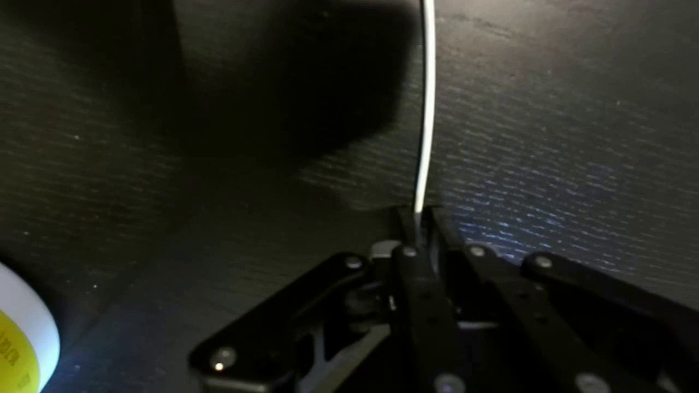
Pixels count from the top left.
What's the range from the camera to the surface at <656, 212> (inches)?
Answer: I'd estimate 7.0in.
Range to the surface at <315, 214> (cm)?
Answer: I'd say 16.9cm.
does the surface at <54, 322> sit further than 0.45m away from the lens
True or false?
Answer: false
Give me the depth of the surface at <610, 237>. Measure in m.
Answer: Roughly 0.182m.
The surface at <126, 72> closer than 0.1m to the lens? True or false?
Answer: false
